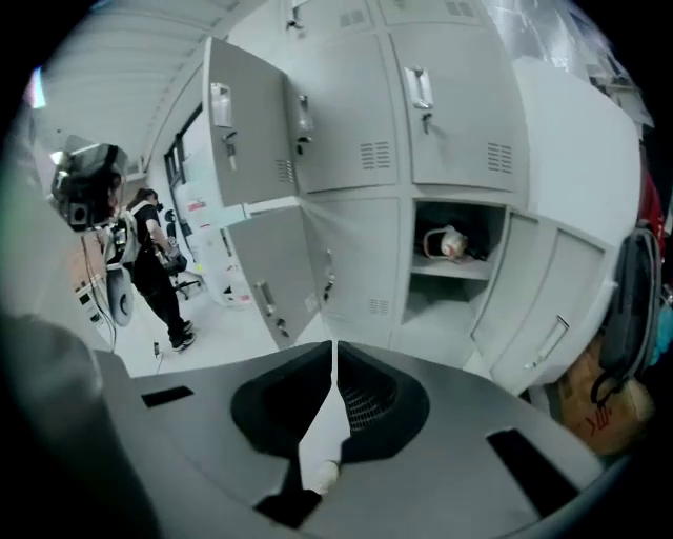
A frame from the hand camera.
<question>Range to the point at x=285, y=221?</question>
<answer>About 0.43 m</answer>
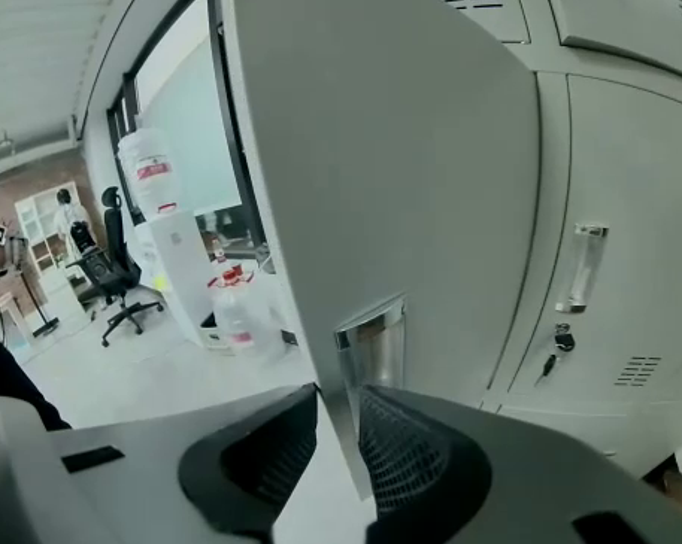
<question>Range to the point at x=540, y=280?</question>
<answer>About 0.20 m</answer>
